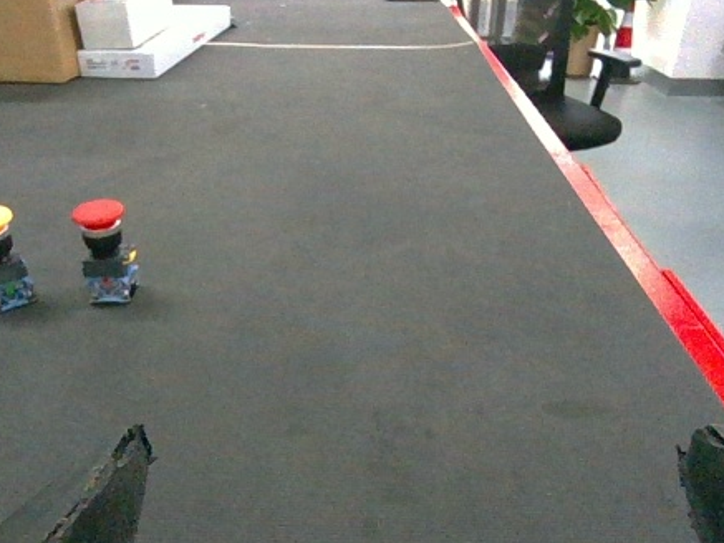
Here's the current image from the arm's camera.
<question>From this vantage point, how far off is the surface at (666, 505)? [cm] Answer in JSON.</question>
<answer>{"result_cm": 36.5}</answer>
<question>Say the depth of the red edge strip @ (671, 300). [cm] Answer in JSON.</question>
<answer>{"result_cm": 56.5}</answer>
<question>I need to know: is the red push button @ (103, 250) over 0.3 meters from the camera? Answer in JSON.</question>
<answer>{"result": true}</answer>
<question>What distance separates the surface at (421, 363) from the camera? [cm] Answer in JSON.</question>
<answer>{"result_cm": 47.3}</answer>
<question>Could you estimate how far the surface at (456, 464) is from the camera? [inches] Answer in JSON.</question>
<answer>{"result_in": 15.3}</answer>
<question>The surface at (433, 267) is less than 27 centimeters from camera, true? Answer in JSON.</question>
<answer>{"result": false}</answer>
